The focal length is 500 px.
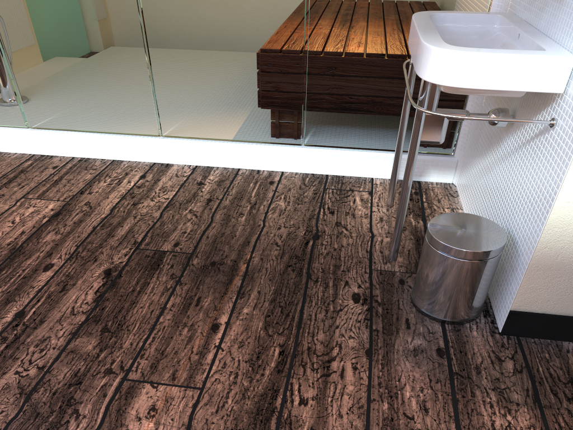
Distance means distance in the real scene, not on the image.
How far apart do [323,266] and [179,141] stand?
106cm

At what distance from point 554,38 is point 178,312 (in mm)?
1296

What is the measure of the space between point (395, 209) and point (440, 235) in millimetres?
710

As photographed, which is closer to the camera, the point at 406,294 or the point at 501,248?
the point at 501,248

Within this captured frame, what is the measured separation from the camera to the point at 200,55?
2.14 meters

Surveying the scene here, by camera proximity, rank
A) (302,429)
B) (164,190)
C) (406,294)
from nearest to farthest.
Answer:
(302,429) → (406,294) → (164,190)

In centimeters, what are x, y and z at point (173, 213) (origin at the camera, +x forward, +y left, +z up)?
(204, 47, 9)

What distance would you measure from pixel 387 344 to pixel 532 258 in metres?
0.45

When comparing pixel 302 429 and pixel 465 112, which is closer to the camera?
pixel 302 429

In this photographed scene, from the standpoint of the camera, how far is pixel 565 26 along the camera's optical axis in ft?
4.04

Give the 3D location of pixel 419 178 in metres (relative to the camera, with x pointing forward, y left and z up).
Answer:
(2.30, -0.62, 0.26)

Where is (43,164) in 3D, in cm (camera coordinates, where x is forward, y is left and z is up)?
(242, 118, 34)

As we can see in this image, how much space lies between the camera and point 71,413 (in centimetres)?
123

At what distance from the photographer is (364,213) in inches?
80.7

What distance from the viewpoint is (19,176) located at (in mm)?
2308

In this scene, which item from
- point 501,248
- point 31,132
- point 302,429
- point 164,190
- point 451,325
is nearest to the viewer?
point 302,429

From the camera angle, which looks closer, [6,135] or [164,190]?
[164,190]

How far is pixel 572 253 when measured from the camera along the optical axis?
49.5 inches

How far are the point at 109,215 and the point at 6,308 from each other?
0.58 metres

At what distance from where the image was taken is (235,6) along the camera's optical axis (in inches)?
79.0

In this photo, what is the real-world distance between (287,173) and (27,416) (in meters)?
1.50

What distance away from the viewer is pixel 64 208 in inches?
81.0

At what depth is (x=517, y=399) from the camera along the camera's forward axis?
4.18ft
